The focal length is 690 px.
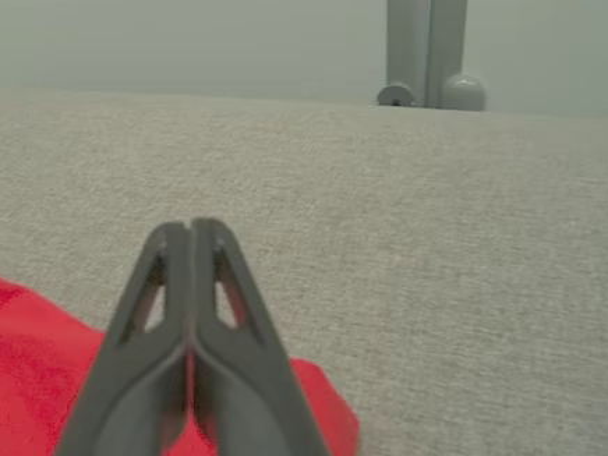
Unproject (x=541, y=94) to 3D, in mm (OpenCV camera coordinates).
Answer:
(214, -124, 680)

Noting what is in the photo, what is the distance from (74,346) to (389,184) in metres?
0.167

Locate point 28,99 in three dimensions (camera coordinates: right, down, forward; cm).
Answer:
(-18.9, -8.8, 44.7)

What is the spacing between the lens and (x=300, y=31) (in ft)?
2.258

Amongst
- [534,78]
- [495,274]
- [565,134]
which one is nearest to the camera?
[495,274]

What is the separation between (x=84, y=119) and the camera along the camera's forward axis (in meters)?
0.408

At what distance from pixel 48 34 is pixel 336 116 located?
512 millimetres

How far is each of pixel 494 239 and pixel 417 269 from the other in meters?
0.036

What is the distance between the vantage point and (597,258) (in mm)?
276

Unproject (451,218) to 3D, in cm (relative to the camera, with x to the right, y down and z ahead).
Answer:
(5.8, -0.4, 29.9)

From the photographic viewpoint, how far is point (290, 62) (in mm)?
710

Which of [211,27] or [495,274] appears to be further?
[211,27]

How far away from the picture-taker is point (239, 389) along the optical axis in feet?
0.248

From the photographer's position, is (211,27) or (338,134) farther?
(211,27)

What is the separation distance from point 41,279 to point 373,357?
135 millimetres

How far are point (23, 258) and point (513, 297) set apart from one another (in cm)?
19.4

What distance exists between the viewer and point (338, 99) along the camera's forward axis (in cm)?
72.3

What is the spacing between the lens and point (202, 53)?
2.389 feet

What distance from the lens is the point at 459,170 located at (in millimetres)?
335

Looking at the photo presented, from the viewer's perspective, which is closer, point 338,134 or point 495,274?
point 495,274

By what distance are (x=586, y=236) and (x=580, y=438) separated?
9.7 cm

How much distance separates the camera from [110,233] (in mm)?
297

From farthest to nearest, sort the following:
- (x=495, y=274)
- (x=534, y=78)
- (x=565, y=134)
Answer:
(x=534, y=78) > (x=565, y=134) > (x=495, y=274)
